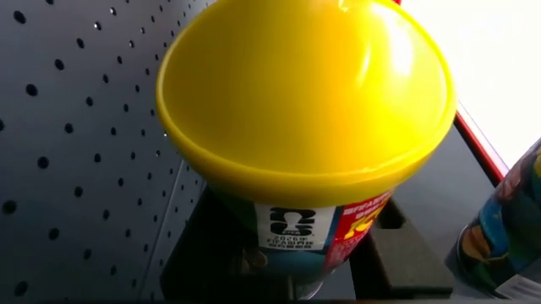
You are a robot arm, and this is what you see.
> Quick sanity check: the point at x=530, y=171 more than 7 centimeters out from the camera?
Yes
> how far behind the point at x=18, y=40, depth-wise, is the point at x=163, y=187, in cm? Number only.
10.5
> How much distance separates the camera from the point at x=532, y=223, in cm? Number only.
15.2
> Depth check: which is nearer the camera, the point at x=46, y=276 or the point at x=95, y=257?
point at x=46, y=276
